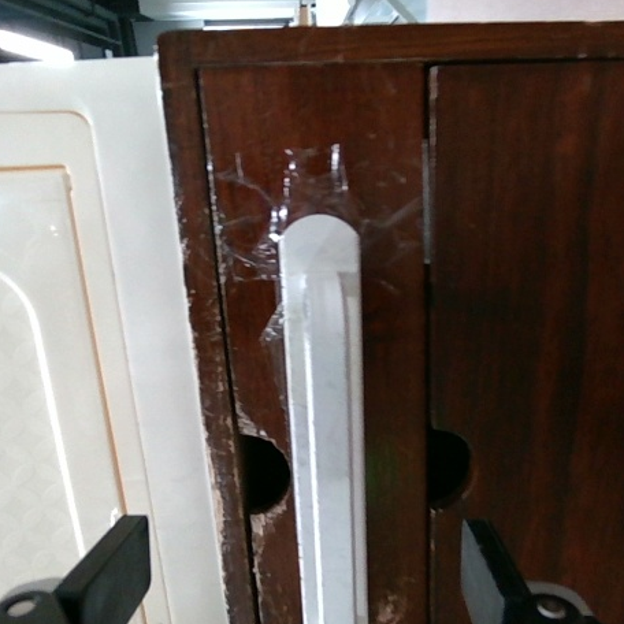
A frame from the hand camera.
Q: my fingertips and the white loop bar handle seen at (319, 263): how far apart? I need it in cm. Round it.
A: 9
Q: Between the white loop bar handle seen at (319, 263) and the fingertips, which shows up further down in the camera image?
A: the fingertips
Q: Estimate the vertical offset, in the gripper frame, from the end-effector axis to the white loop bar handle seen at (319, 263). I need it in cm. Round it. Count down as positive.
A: -7
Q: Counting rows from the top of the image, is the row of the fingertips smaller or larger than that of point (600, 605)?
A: smaller
